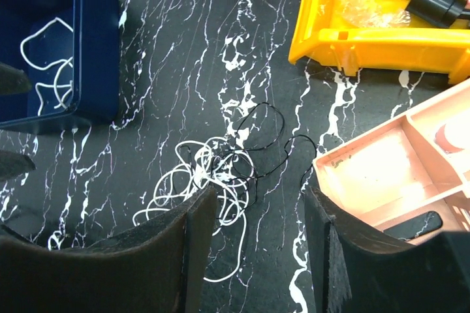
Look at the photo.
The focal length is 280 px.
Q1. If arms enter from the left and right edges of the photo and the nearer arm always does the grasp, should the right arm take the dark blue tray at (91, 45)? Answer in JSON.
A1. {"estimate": "no"}

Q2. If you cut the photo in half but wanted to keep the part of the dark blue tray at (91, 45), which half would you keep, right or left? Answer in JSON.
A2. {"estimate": "left"}

